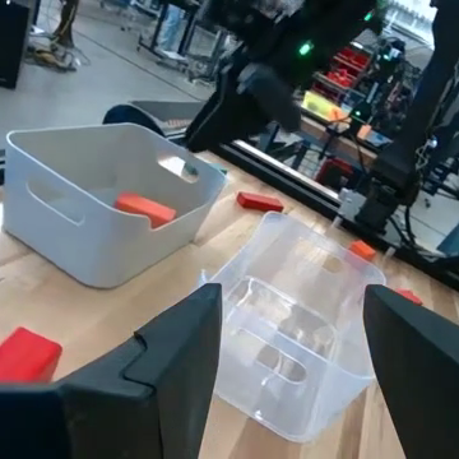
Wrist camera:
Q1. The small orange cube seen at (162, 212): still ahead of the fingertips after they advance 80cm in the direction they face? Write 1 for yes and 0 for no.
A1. 0

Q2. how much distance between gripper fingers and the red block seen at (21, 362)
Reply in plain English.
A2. Straight-line range from the fingertips to the red block seen at (21, 362): 195mm.

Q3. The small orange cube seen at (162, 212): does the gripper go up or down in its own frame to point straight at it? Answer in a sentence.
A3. In the gripper's own frame, pointing straight at the small orange cube seen at (162, 212) requires the gripper to move down.

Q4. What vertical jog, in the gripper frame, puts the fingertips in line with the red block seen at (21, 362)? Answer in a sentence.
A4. The up/down offset of the red block seen at (21, 362) from the tool axis, in the gripper frame, is 90mm down.

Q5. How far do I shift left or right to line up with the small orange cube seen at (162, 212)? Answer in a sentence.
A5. Taken left-right from the claw, the small orange cube seen at (162, 212) is located 118mm to the left.

